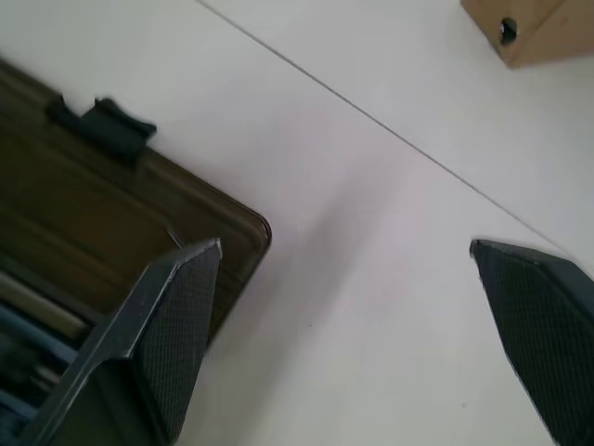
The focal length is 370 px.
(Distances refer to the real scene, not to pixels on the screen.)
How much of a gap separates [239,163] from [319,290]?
0.084m

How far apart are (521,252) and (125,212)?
0.539 feet

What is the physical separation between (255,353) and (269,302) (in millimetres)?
25

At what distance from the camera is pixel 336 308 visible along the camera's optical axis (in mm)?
191

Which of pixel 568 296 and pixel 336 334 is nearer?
pixel 568 296

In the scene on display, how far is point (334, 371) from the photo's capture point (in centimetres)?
17.7

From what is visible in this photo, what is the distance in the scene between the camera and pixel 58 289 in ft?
0.507

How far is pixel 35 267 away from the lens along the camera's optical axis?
0.156 metres

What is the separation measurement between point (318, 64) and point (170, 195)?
154mm

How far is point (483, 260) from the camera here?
96 mm

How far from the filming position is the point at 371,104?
0.880ft

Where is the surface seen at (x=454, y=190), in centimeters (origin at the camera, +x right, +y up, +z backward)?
(11.3, 2.3, -25.7)

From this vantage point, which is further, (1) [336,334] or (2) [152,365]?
(1) [336,334]

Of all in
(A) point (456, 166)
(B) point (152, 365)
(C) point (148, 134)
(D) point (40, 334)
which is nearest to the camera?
(B) point (152, 365)

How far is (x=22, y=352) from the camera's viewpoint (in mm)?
143

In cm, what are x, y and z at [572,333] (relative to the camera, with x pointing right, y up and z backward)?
(4.9, -1.9, -6.3)

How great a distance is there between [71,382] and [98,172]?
15.1cm

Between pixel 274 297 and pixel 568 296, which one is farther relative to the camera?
pixel 274 297

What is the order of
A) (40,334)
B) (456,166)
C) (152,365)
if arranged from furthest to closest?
1. (456,166)
2. (40,334)
3. (152,365)

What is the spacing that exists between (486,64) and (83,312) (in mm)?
364

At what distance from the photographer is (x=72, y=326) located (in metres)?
0.150

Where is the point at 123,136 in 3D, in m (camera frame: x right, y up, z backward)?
(-0.089, 0.045, -0.191)

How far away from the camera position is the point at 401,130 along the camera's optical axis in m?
0.266
